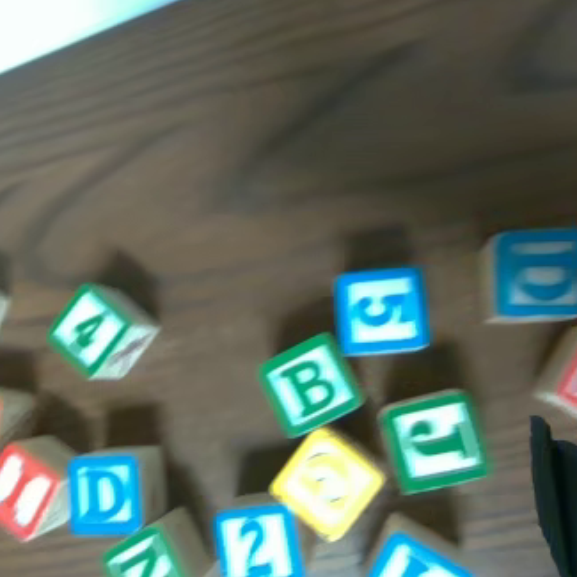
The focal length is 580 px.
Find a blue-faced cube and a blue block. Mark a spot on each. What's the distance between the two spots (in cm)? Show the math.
Blue-faced cube: at (540, 261), depth ≈ 20.0 cm
Blue block: at (379, 295), depth ≈ 21.3 cm
Difference in the image plane ≈ 5.4 cm
Depth difference = 21.3 - 20.0 = 1.3 cm
Total distance = √(difference in the image plane² + depth difference²) = √(5.4² + 1.3²) = 5.6 cm
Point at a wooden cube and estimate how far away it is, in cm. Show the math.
Position in the image: (23, 499)
Edges: (21, 540), (29, 439)
Size in the image = √((29 - 21)² + (540 - 439)²) = 101 px
Physical size ≈ 4.1 cm
Depth = focal length · physical size / size in the image = 580 · 4.1 / 101 = 23.5 cm
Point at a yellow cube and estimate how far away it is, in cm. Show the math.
Position in the image: (327, 483)
Edges: (300, 517), (358, 445)
Size in the image = √((358 - 300)² + (517 - 445)²) = 92 px
Physical size ≈ 3.4 cm
Depth = focal length · physical size / size in the image = 580 · 3.4 / 92 = 21.4 cm
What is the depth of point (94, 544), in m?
0.26
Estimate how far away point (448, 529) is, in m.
0.22
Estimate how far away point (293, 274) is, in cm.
25.3
